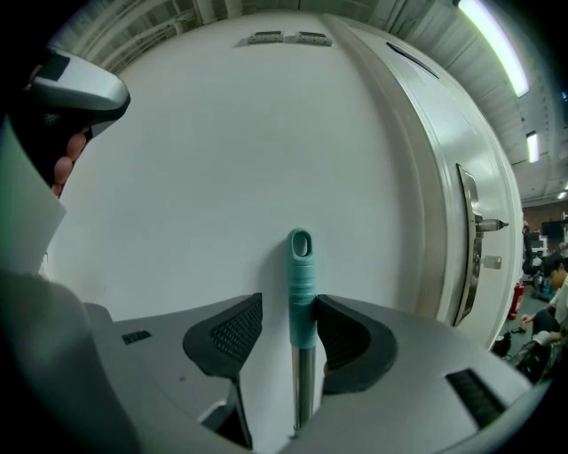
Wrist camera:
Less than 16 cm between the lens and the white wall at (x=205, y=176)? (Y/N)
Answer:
Y
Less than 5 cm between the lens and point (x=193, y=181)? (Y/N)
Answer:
N
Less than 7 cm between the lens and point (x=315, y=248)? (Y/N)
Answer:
N
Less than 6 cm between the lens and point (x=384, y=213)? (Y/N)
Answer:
N
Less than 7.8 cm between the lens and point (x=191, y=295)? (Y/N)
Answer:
N
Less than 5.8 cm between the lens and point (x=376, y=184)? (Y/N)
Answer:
N
